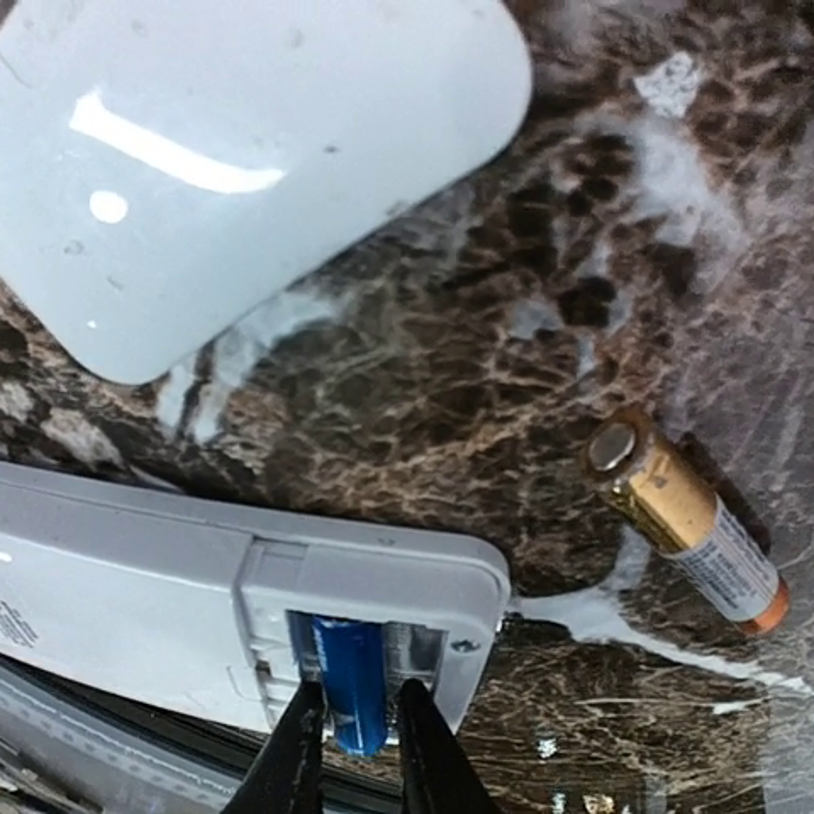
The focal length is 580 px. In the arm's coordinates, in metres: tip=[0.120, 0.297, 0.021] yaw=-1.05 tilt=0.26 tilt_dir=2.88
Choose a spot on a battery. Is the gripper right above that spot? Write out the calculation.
Battery: pixel (640, 473)
Going straight down, the gripper lands at: (360, 703)
Error right in the picture: about 0.029 m
Error up in the picture: about 0.061 m
Picture right, in the arm's axes = (cos(yaw), sin(yaw)) = (cos(-1.05), sin(-1.05)) = (0.498, -0.867)
Picture up, in the arm's axes = (-sin(yaw), cos(yaw)) = (0.867, 0.498)
Move = error right * picture right + error up * picture up = 0.029 * (0.498, -0.867) + 0.061 * (0.867, 0.498) = (0.067, 0.005) m
New position = tip + move = (0.120, 0.297) + (0.067, 0.005) = (0.187, 0.302) m
Distance to move = sqrt(0.067^2 + 0.005^2) = 0.067 m
Lined up (within 0.02 m)? 0.067 >= 0.02, so no
